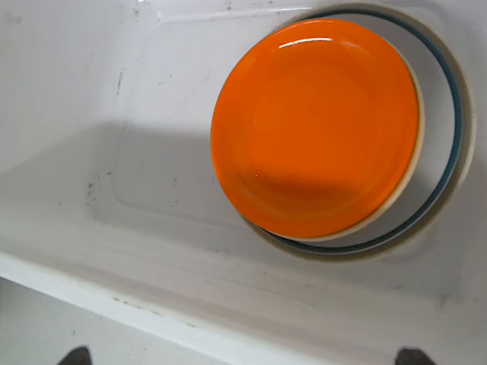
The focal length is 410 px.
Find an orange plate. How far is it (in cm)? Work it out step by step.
Position in the image: (314, 127)
Opposite edges: (260, 227), (374, 33)
Span in the image = sqrt((374 - 260)^2 + (227 - 33)^2) = 225 px
Actual span: about 14.8 cm
Depth = focal length * actual span / span in the image = 410 * 14.8 / 225 = 27.0 cm
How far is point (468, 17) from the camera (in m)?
0.32
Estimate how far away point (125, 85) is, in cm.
46.0
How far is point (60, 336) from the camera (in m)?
0.41
